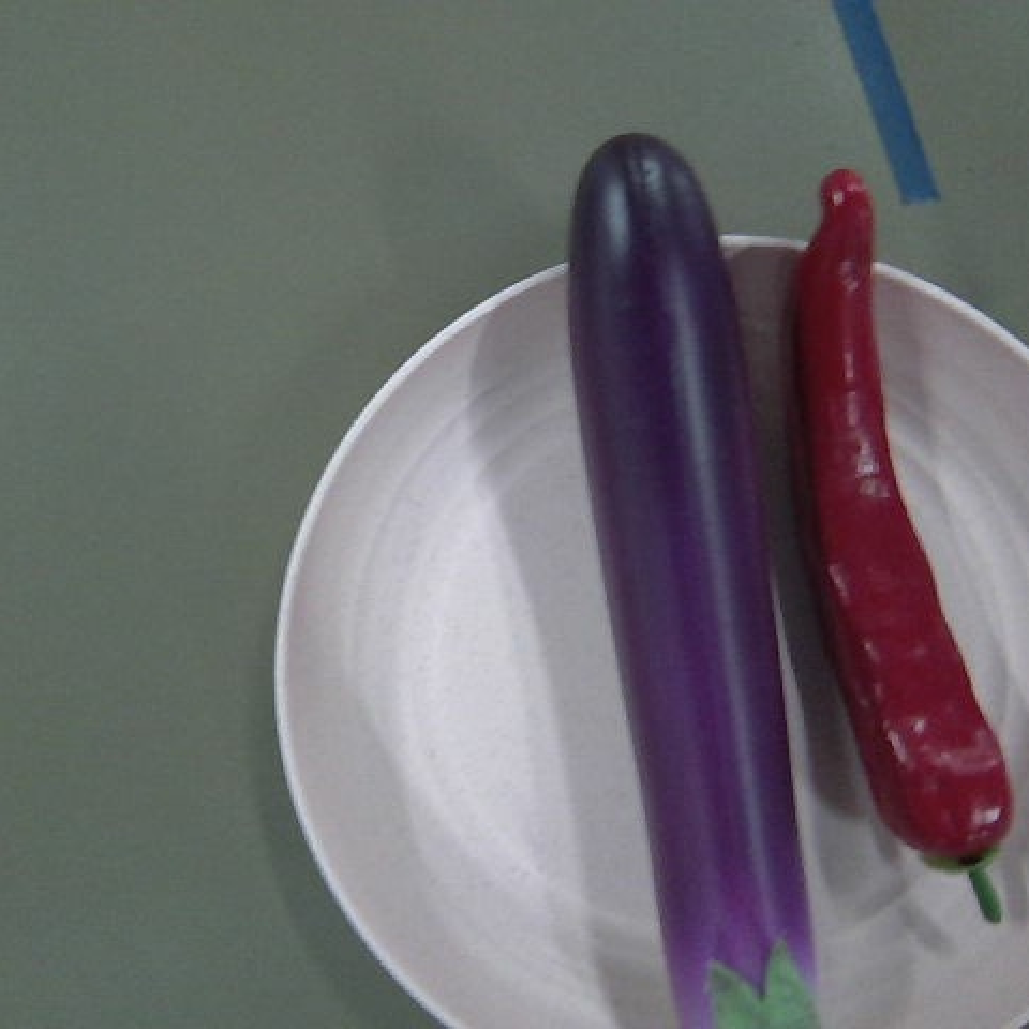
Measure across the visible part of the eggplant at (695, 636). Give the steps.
Physical span ≈ 19.2 cm
Edges: (626, 135), (744, 982)
Span in pixels = √((744 - 626)² + (982 - 135)²) = 855 px
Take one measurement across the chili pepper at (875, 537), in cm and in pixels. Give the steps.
Physical span ≈ 15.6 cm
Edges: (806, 246), (955, 869)
Span in pixels = √((955 - 806)² + (869 - 246)²) = 641 px
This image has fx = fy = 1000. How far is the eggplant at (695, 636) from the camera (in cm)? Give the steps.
Distance from the camera = focal length × physical span / span in pixels = 1000 × 19.2 / 855 = 22.5 cm
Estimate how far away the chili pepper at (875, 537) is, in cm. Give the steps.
Distance from the camera = focal length × physical span / span in pixels = 1000 × 15.6 / 641 = 24.3 cm
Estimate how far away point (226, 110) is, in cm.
27.3
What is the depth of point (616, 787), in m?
0.262
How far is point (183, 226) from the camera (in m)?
0.273
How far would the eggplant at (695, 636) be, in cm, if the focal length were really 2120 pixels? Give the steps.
Distance from the camera = focal length × physical span / span in pixels = 2120 × 19.2 / 855 = 47.6 cm
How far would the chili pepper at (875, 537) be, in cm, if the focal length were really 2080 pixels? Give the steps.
Distance from the camera = focal length × physical span / span in pixels = 2080 × 15.6 / 641 = 50.6 cm
